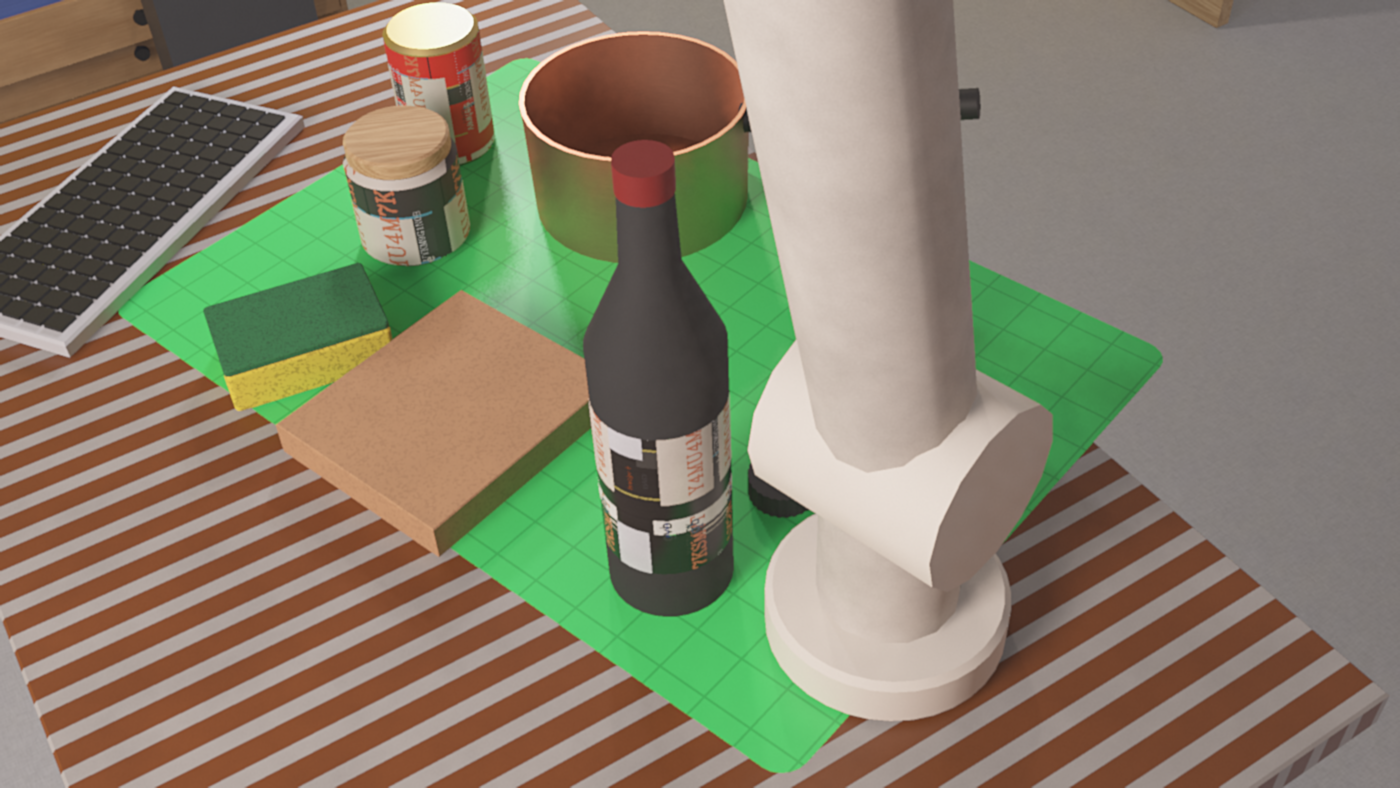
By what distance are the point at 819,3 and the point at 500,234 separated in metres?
0.69

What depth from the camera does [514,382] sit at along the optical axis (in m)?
1.00

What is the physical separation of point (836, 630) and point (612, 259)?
0.40 metres

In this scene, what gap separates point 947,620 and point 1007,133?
2.02 meters

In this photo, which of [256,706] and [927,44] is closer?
[927,44]

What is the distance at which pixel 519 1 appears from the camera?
55.38 inches

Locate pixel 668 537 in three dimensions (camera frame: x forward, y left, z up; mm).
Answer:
(844, 18, -80)

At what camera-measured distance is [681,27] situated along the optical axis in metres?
3.03

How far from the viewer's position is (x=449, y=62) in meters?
1.16

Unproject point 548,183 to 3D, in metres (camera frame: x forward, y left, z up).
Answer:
(1.112, 0.111, 0.154)

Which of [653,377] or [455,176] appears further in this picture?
[455,176]

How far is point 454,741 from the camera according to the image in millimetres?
839

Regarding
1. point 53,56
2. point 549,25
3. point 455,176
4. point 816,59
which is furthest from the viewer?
point 53,56

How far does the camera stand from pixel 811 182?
0.57 meters

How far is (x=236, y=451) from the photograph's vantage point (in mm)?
1003

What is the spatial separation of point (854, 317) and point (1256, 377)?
1803 millimetres

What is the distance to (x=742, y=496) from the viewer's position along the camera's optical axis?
0.96 m
